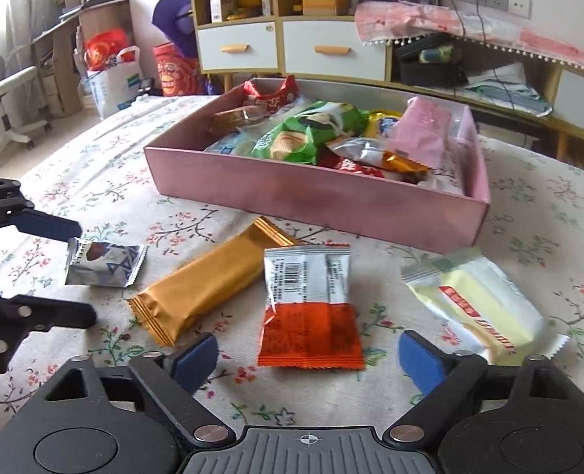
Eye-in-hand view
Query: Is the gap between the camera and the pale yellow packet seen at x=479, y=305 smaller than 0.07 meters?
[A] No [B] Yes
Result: [A] No
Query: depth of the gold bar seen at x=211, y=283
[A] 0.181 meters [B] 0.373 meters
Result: [A] 0.181 meters
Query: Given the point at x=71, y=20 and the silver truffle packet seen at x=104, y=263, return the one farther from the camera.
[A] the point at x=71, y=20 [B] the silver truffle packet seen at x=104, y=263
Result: [A] the point at x=71, y=20
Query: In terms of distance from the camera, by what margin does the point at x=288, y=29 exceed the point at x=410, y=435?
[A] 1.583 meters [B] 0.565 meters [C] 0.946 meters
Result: [C] 0.946 meters
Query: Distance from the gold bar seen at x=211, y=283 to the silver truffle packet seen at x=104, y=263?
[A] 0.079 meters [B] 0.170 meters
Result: [A] 0.079 meters
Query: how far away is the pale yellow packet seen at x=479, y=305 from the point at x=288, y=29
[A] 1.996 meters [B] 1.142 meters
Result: [B] 1.142 meters
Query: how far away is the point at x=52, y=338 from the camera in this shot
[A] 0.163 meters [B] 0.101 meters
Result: [A] 0.163 meters
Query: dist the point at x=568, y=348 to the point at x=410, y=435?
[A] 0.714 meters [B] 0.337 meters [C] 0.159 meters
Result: [C] 0.159 meters
